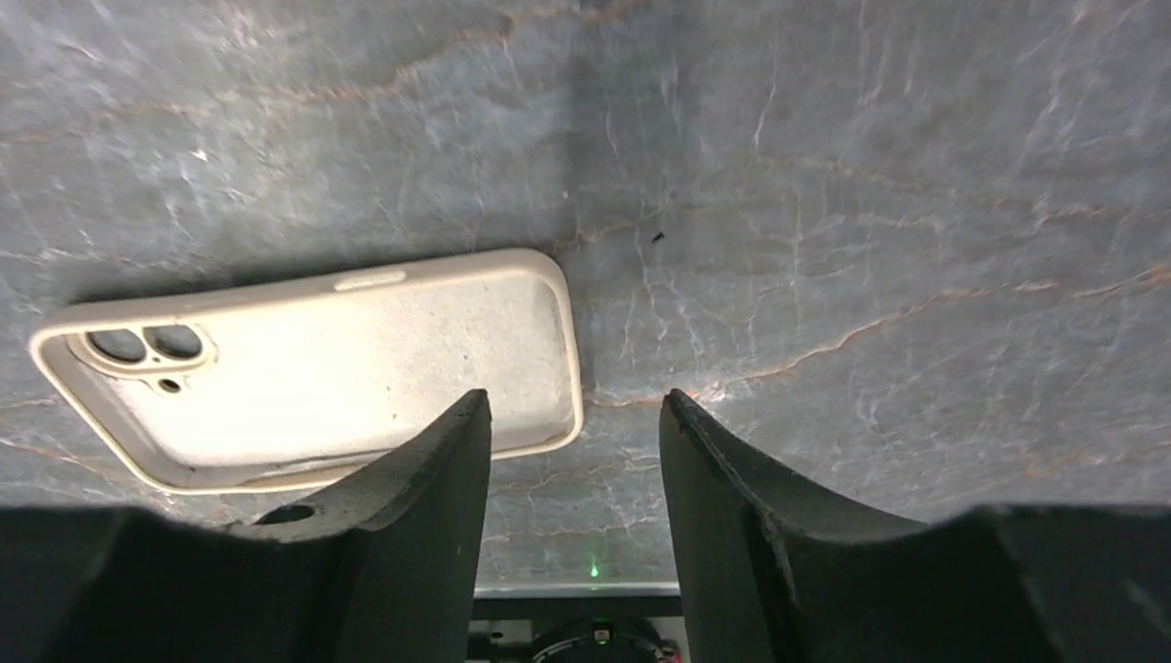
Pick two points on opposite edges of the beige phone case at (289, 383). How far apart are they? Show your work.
Actual span ≈ 15.4 cm
Opposite edges: (77, 411), (574, 347)
Span in pixels = √((574 - 77)² + (411 - 347)²) = 501 px
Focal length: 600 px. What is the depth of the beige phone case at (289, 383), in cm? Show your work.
Distance from the camera = focal length · actual span / span in pixels = 600 · 15.4 / 501 = 18.4 cm
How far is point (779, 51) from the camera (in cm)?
14.5
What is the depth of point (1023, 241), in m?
0.19
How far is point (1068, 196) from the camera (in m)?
0.18
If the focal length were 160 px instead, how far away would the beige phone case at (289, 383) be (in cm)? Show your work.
Distance from the camera = focal length · actual span / span in pixels = 160 · 15.4 / 501 = 4.9 cm
